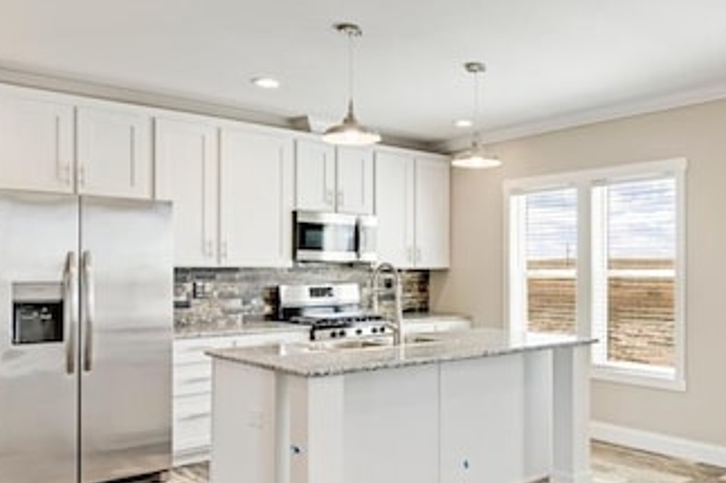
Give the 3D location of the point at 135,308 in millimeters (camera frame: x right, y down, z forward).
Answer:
(-1325, 418, 4666)

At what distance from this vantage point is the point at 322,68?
14.8 ft

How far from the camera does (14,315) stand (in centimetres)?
433

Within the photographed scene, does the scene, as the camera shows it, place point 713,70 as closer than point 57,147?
Yes

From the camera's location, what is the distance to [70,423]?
443cm

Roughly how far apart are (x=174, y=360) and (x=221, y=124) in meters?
1.72

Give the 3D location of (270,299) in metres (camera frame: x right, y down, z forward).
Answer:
(-0.71, 0.48, 6.07)

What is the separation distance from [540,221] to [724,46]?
2325mm

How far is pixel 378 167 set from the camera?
6292 millimetres

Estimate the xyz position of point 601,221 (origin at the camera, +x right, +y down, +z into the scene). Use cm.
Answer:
(181, -16, 522)

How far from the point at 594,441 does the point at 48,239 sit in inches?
150

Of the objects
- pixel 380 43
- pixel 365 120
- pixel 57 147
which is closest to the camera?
pixel 380 43

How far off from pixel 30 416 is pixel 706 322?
13.5 feet

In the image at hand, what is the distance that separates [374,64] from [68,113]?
6.46ft

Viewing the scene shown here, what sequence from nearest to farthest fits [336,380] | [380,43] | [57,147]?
1. [336,380]
2. [380,43]
3. [57,147]

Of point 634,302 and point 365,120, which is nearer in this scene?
point 634,302

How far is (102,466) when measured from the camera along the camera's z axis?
4511mm

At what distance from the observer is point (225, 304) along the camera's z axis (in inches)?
229

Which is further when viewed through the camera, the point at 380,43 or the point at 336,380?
the point at 380,43

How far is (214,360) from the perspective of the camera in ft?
12.2

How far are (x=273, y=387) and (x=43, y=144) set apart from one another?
97.4 inches

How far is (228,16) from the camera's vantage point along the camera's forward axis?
370cm

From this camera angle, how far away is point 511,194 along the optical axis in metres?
5.98
